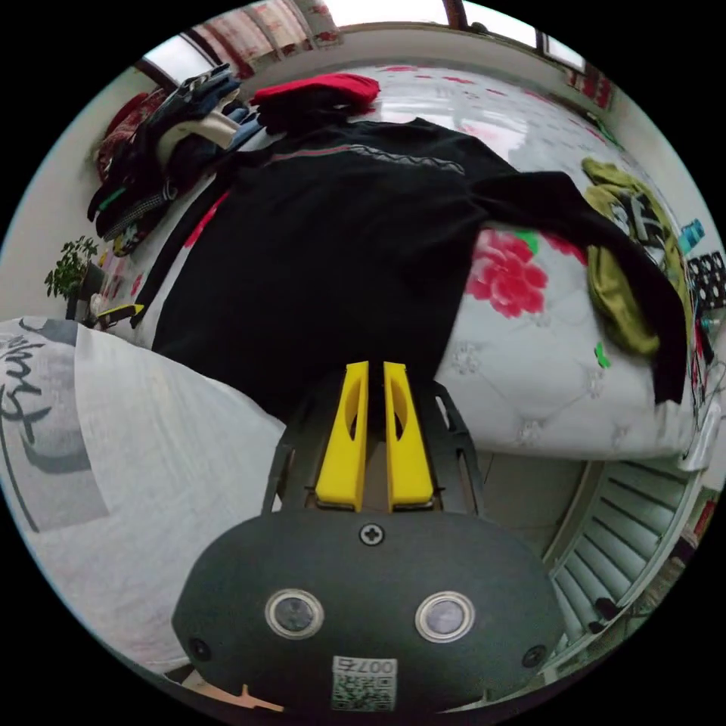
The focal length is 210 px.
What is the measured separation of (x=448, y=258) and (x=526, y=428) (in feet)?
0.81

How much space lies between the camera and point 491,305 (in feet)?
0.79

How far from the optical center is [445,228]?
244mm

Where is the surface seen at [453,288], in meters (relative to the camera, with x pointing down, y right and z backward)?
(-0.106, 0.117, -0.250)

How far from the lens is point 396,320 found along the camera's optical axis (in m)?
0.26

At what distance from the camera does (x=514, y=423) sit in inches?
8.85

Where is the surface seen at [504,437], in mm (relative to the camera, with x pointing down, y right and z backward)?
(87, 182, -231)

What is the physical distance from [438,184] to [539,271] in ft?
0.69

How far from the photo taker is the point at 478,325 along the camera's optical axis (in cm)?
24.1

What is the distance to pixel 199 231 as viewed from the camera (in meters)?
0.39

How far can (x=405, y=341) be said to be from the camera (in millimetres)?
253

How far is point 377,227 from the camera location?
0.880 feet

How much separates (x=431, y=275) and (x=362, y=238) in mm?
113

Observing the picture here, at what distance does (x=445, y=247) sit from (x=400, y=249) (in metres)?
0.06

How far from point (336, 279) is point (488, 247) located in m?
0.23

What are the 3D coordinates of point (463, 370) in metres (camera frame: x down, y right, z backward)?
(0.001, 0.120, -0.238)

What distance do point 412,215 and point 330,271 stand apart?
148 millimetres

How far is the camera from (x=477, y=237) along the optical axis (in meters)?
0.25
